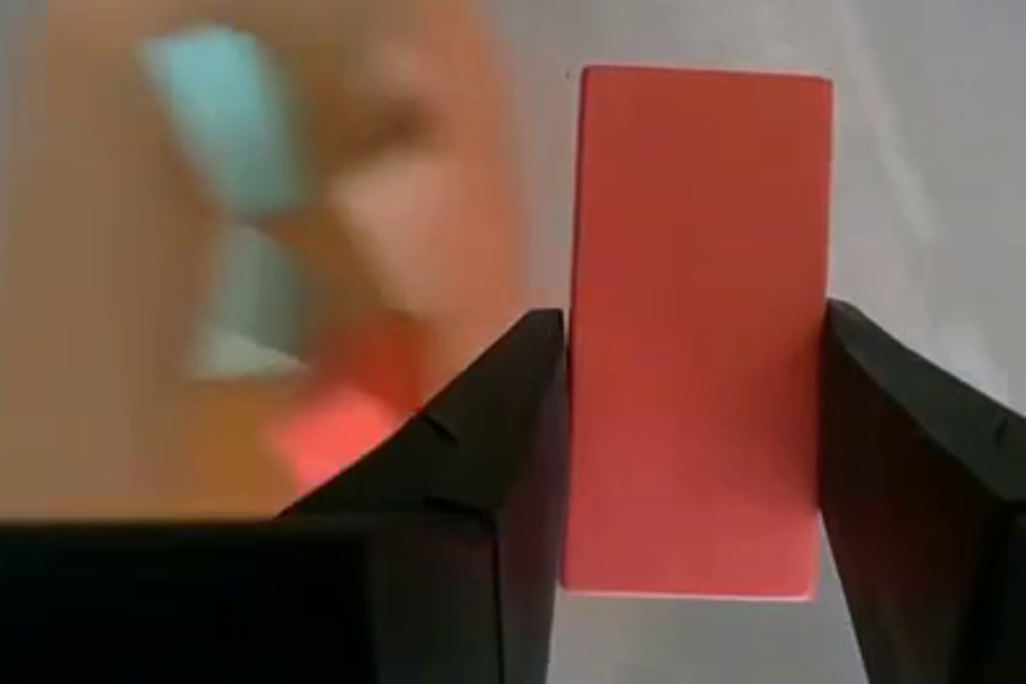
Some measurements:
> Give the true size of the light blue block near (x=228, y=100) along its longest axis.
59 mm
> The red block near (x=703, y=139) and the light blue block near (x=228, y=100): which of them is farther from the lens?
the light blue block
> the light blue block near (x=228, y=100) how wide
36 mm
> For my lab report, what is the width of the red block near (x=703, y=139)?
28 mm
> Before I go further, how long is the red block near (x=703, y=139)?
60 mm
